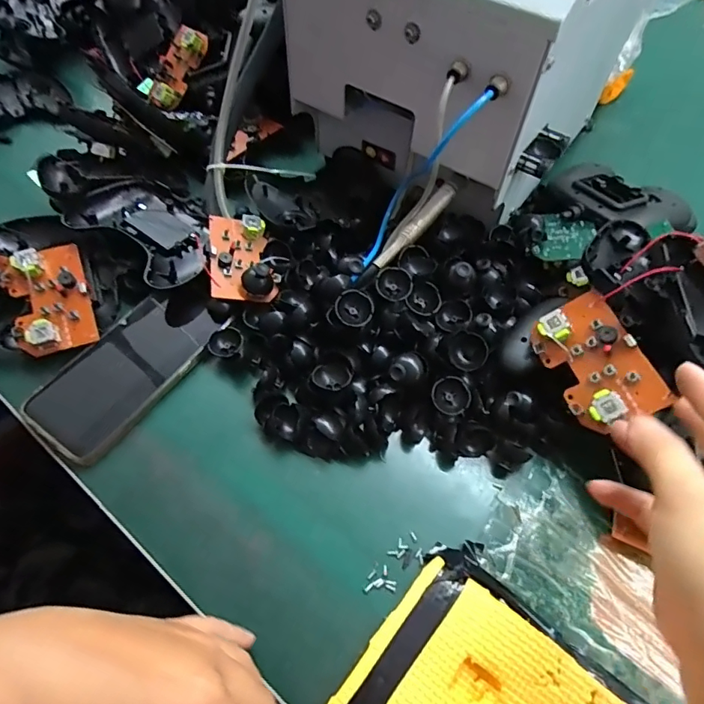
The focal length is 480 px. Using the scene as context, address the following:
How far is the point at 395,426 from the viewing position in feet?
1.189

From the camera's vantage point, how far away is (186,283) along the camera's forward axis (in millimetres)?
402

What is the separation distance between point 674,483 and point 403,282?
0.224 m

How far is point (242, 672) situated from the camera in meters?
0.220

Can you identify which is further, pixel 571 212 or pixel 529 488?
pixel 571 212

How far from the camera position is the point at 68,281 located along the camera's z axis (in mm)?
395

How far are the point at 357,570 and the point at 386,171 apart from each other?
37.1 centimetres

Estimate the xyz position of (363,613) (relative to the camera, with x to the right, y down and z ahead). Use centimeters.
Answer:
(0.7, 16.2, 29.7)

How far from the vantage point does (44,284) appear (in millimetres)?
394

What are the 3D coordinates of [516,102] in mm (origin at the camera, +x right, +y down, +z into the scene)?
(111, -168, 322)

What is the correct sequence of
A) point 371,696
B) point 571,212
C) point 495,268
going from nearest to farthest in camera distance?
point 371,696
point 495,268
point 571,212

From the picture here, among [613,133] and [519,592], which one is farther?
[613,133]

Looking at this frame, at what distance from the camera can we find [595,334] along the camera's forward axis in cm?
32.9

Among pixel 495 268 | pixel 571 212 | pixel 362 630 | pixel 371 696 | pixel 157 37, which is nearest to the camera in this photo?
pixel 371 696

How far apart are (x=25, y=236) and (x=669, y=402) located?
20.15 inches

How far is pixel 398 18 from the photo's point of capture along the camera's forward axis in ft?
1.084

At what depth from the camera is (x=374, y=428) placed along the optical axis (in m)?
0.344

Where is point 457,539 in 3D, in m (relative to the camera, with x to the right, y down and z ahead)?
(0.072, 0.127, 0.324)

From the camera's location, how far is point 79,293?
396mm

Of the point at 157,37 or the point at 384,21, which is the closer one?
the point at 384,21

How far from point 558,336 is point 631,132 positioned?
40.8 centimetres

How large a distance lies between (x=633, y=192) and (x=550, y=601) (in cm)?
37.7

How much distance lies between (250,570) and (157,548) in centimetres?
6.4
